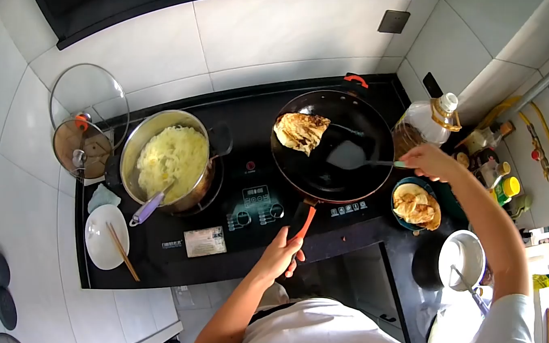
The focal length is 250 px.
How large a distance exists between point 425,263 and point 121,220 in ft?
3.25

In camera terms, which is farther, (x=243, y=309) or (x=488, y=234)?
(x=243, y=309)

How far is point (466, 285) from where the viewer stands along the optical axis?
0.55 meters

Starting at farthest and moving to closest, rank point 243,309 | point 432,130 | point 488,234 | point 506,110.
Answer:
point 506,110 > point 432,130 > point 243,309 > point 488,234

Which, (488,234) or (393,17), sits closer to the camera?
(488,234)

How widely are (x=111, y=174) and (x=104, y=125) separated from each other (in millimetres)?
356

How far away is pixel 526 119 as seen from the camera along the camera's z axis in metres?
0.49

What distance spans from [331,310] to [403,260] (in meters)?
0.36

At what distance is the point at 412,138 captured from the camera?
614 millimetres

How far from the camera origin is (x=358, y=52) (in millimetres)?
734

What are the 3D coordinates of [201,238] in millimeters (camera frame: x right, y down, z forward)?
(-220, 195, 691)

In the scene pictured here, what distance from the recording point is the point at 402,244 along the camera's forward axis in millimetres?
679

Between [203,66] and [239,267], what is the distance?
597 millimetres

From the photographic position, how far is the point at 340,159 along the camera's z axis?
0.66m

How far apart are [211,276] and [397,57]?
98.1cm

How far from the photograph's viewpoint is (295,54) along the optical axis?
72.0 cm

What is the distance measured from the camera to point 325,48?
2.340 feet

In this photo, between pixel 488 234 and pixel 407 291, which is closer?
pixel 488 234

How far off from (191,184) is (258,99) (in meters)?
0.32

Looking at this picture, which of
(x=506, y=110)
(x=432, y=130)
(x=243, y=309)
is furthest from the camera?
(x=506, y=110)

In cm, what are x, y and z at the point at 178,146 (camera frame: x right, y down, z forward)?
(-26.2, -6.2, 63.5)

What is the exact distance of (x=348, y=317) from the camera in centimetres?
42.3

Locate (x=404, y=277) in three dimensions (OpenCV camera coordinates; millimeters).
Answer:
(388, 339, 646)
